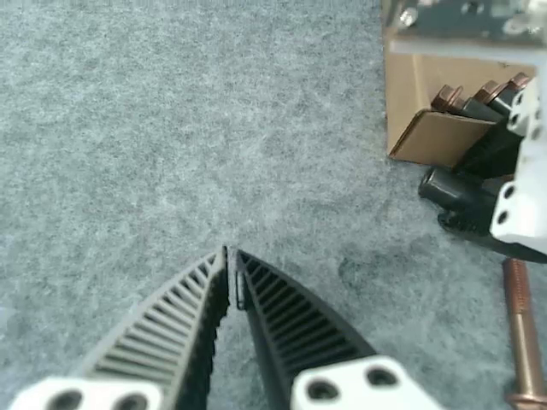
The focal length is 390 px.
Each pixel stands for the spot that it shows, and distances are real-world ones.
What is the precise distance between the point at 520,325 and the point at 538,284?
28mm

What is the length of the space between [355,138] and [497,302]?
0.345 ft

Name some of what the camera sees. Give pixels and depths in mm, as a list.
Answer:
- bolt (524, 329): 165 mm

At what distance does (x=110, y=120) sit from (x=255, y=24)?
11.2 centimetres

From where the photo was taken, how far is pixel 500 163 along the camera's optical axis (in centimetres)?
17.4

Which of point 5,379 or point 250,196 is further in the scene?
point 250,196

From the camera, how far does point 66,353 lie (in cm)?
15.2

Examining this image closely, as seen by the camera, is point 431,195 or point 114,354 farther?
point 431,195

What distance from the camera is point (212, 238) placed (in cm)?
17.9

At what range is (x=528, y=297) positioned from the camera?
172 millimetres

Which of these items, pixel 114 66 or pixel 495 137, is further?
pixel 114 66

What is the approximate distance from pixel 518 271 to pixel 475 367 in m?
0.05

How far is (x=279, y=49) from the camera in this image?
9.43 inches

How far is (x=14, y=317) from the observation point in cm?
15.6

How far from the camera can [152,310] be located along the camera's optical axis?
0.328 ft

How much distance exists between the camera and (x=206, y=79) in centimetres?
22.4

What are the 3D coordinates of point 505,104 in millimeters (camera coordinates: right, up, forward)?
(121, 53, 201)

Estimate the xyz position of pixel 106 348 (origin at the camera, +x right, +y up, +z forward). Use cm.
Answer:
(-3.7, -3.2, 8.8)
